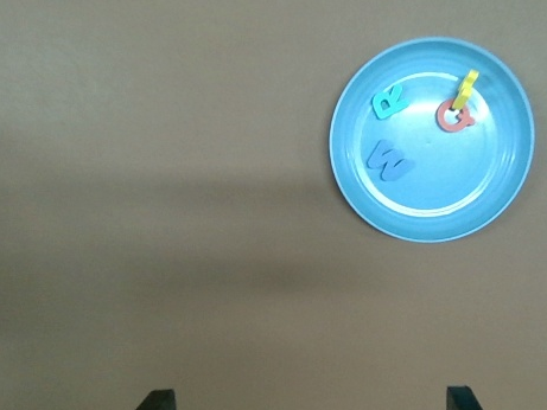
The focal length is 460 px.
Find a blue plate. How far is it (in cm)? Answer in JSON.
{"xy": [428, 184], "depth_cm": 47.1}
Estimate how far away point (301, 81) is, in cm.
46.3
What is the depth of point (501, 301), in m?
0.500
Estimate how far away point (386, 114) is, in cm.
45.5
